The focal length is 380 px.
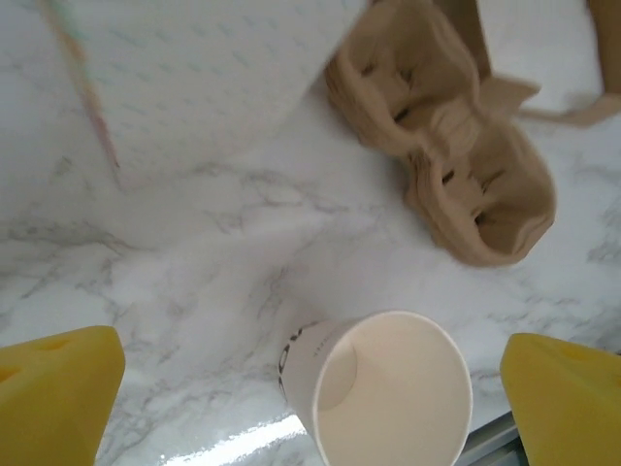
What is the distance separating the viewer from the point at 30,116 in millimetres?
242

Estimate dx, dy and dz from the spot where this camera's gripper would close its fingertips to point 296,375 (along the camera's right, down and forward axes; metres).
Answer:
(-0.008, 0.048, 0.110)

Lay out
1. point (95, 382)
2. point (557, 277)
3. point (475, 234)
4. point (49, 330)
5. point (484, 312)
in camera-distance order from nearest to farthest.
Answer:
point (95, 382) < point (49, 330) < point (475, 234) < point (484, 312) < point (557, 277)

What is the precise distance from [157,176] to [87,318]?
0.099m

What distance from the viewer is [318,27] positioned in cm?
15.3

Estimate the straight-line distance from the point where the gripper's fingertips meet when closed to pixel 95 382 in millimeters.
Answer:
50

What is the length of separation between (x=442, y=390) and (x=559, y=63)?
0.379 metres

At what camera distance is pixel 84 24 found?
0.100 m

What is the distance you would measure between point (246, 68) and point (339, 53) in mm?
119

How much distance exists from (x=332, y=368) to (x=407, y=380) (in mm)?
68

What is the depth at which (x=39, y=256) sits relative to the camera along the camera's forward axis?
0.760 feet

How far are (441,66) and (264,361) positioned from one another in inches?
10.18

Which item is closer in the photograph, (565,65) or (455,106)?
(455,106)

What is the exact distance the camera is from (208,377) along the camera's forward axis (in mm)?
254

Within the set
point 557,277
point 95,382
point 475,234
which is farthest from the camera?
point 557,277

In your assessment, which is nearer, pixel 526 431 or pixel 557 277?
pixel 526 431

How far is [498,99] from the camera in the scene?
352 mm

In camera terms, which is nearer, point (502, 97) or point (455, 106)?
point (455, 106)

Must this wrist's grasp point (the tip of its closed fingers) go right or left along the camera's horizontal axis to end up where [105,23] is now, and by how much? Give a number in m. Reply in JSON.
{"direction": "left", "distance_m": 0.056}

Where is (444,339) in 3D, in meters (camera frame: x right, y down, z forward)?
(0.070, 0.056, 0.195)

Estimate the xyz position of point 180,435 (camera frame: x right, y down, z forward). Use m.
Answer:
(-0.083, 0.131, 0.242)

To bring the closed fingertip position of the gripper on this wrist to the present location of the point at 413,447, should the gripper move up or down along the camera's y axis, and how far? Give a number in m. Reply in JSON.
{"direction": "down", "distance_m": 0.089}

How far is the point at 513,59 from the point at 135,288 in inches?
15.69

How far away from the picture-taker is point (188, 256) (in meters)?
0.262

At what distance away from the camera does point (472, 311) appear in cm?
33.6

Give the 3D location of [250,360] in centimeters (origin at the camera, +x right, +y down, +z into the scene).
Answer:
(-4.1, 9.0, 26.5)

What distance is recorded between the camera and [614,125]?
1.484 feet
